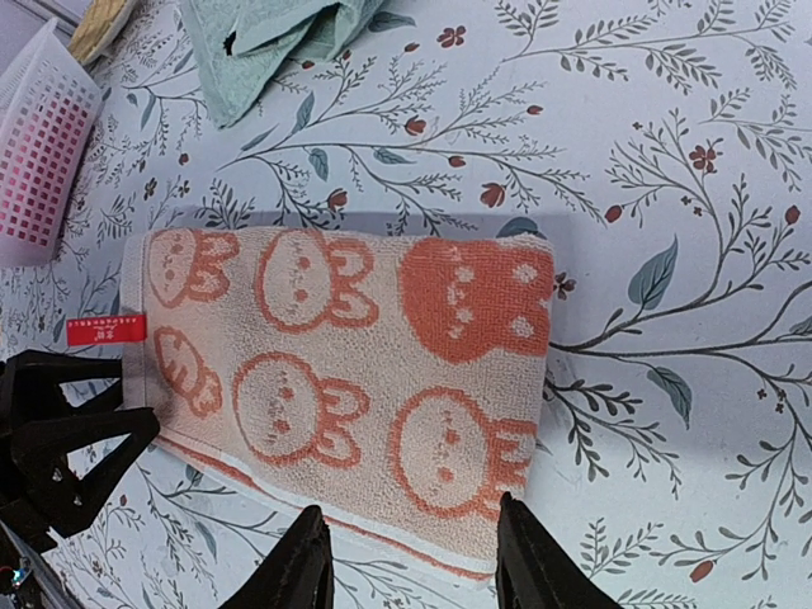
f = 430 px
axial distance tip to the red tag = 12.4 centimeters
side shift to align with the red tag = left: 16.5 centimeters
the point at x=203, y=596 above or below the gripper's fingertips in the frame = below
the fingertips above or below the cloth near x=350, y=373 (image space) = below
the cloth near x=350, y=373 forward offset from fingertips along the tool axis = 8.4 centimeters
